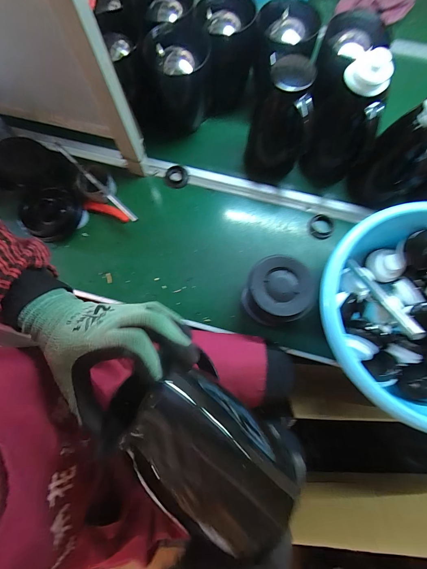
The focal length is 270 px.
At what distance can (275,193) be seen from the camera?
2.134 feet

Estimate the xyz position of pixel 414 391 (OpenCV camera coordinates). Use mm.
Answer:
(400, 213, 527)

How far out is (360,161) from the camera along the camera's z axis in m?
0.57

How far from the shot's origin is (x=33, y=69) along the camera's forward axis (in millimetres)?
502

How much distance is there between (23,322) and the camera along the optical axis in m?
0.27

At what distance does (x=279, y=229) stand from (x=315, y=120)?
22.6 centimetres

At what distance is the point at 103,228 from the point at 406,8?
43.55 inches

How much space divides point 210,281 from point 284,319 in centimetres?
20.4

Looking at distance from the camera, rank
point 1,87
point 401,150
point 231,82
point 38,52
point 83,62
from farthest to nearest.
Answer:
point 231,82 → point 1,87 → point 401,150 → point 38,52 → point 83,62

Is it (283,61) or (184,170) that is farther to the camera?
(184,170)

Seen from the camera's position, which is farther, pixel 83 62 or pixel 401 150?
pixel 401 150

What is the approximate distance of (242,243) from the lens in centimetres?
62.3

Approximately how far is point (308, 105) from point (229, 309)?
42.7cm

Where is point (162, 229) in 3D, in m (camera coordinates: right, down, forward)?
(-0.122, -0.131, 0.632)

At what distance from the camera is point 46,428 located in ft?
0.79

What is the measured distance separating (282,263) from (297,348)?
0.659 feet

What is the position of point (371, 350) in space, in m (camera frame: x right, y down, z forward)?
(0.294, 0.123, 0.495)

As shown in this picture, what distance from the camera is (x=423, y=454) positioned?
589 millimetres

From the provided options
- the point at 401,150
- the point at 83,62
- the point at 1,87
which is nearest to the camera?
the point at 83,62

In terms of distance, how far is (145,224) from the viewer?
0.63 m

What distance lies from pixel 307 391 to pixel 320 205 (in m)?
0.45

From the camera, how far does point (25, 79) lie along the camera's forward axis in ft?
1.75

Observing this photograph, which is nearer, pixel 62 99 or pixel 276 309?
pixel 276 309
